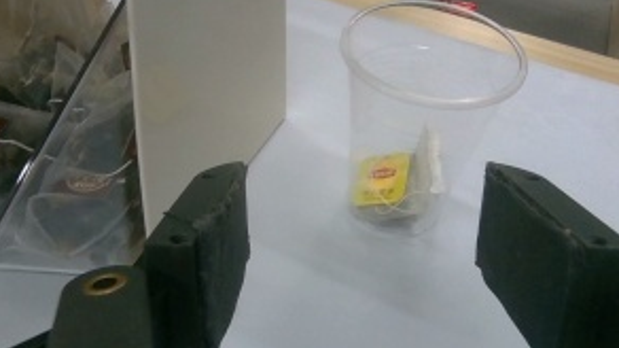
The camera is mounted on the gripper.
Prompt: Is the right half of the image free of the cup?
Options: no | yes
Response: no

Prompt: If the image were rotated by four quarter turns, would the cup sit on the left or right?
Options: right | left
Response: right

